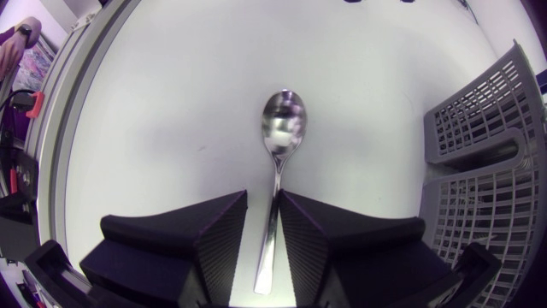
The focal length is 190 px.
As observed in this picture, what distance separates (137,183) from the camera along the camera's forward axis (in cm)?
11.5

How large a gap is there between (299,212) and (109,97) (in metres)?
0.181

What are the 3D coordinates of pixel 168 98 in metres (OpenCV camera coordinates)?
(-0.073, -0.034, 0.130)

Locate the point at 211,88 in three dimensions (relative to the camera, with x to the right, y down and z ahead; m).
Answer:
(-0.039, -0.040, 0.132)

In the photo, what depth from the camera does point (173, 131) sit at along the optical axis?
124 millimetres

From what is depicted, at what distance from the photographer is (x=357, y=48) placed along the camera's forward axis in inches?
5.64

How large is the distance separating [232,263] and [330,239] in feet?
0.191

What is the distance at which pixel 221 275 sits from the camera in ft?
0.198

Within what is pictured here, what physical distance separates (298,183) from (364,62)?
4.56 inches

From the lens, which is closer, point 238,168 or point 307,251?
point 307,251

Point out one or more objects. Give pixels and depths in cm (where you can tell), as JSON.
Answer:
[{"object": "spoon", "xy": [281, 138], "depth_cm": 11.2}, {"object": "basket", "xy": [479, 172]}, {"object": "table", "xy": [172, 103], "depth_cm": 12.9}]

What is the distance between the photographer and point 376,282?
0.027m

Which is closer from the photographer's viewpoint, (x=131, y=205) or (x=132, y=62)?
(x=131, y=205)

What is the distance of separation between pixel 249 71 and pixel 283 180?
81 millimetres

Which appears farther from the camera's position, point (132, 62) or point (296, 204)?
point (132, 62)

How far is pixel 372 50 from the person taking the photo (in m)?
0.144

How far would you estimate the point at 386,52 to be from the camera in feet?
0.472

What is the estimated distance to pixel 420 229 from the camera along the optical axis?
35 mm
